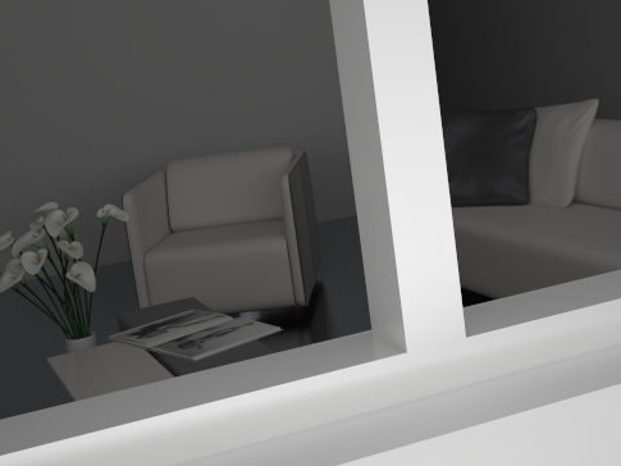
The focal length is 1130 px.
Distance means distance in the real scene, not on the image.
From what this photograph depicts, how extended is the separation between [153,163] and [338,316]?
2339mm

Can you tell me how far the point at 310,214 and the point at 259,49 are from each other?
186 cm

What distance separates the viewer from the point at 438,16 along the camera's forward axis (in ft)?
33.4

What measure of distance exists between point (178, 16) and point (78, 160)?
1.06 m

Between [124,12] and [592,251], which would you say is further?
[124,12]

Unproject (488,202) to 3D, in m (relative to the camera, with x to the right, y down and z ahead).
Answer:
(0.82, -0.14, 5.12)

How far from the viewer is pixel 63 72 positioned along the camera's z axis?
6.73 meters

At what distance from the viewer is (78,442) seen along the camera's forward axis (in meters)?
1.24

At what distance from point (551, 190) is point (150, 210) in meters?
1.86

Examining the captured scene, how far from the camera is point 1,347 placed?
5.38 metres

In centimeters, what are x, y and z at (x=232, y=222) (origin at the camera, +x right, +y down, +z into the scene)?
(-38, -6, 562)

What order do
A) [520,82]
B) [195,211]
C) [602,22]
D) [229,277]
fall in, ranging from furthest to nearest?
[520,82] > [602,22] > [195,211] > [229,277]

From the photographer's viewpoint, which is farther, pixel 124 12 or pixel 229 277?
pixel 124 12

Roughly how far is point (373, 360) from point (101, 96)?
18.7 feet

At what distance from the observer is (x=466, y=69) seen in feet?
32.3

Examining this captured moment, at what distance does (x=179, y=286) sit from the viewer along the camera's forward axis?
5.12m

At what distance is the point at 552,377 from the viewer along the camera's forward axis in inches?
54.0

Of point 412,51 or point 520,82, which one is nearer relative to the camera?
point 412,51

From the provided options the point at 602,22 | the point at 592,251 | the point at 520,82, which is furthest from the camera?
the point at 520,82

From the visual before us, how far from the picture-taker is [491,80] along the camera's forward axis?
9.46 m

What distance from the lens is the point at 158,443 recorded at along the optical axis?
4.16 ft

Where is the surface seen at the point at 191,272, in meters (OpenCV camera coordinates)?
(-0.53, 0.17, 5.10)

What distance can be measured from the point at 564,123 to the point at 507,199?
0.43 meters
